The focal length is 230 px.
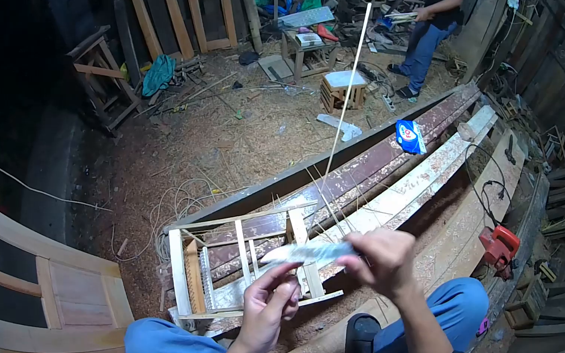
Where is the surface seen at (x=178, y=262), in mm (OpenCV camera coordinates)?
(-222, 187, 432)

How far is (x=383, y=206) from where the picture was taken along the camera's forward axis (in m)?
0.73

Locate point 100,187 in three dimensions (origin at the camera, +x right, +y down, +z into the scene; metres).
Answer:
(-1.406, 0.105, 1.363)

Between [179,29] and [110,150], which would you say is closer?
[110,150]

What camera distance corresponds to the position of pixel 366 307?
2.009 feet

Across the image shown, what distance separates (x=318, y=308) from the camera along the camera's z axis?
0.90 metres

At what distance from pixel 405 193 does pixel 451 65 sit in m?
2.50

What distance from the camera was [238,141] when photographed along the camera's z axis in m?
1.55

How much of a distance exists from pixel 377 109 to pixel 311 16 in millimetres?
1382

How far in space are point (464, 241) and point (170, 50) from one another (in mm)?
2756

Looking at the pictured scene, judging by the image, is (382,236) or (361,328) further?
(361,328)

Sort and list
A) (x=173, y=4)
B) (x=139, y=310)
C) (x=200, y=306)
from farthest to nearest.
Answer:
1. (x=173, y=4)
2. (x=139, y=310)
3. (x=200, y=306)

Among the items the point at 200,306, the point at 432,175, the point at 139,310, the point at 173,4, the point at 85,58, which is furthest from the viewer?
the point at 173,4

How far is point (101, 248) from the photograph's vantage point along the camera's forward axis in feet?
3.69

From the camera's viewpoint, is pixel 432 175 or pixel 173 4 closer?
pixel 432 175

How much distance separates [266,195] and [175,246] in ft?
1.23

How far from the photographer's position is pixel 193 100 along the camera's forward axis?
1.80m

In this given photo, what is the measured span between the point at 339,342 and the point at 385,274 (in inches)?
19.16

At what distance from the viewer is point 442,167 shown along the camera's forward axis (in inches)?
31.66

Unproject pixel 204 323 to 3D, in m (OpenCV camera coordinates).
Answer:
(-0.225, 0.433, 0.539)

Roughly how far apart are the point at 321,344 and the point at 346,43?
2.43m

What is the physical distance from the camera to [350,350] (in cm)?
51.0

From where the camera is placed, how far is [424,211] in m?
1.08
